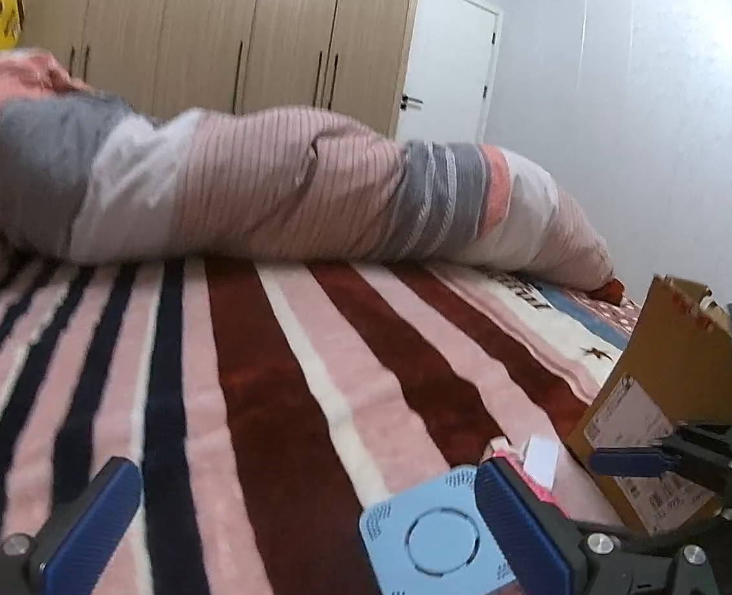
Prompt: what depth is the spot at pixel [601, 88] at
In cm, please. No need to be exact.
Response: The depth is 187 cm.

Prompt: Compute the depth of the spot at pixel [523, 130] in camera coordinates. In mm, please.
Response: Close to 2551 mm.

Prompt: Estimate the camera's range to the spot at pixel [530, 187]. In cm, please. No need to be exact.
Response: It's roughly 65 cm from the lens.

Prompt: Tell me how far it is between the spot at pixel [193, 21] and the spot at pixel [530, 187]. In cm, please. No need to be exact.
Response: About 179 cm.

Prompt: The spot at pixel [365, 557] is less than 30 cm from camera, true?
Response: Yes.

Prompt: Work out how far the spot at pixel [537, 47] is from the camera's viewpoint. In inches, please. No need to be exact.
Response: Around 90 in.

